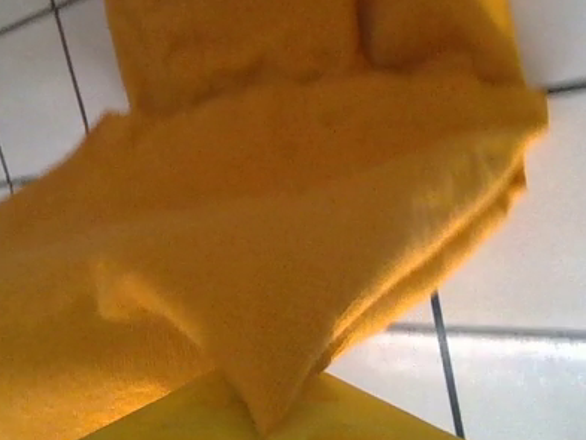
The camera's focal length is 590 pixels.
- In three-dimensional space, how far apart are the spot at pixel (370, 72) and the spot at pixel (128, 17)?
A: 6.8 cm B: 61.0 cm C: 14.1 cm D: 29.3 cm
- C
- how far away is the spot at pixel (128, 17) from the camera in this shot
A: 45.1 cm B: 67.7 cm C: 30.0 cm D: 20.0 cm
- C
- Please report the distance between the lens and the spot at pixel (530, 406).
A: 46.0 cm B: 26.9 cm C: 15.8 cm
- B
